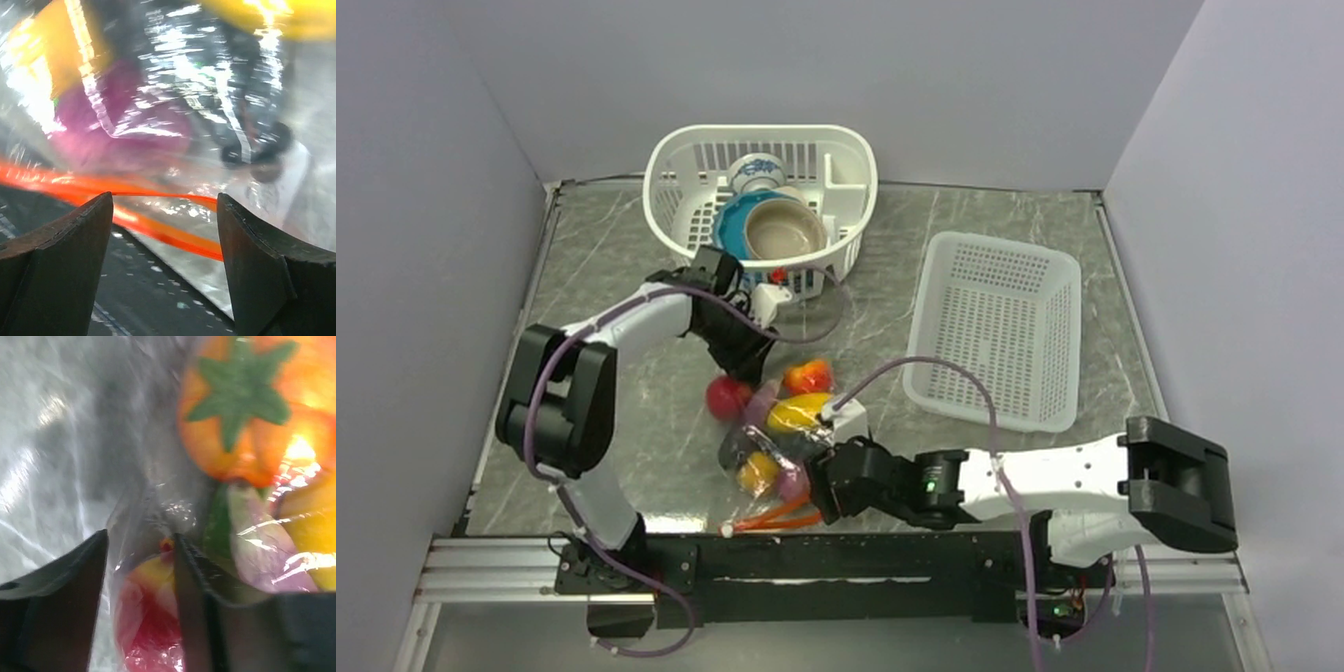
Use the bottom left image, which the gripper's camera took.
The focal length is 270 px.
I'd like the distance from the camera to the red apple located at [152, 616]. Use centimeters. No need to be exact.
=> 13 cm
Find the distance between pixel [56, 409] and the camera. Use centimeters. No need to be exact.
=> 14 cm
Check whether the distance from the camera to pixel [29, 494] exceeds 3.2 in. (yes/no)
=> yes
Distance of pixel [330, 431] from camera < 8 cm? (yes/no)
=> no
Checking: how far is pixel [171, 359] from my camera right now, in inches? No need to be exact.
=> 6 in
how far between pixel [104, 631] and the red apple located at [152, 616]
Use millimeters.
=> 105 mm
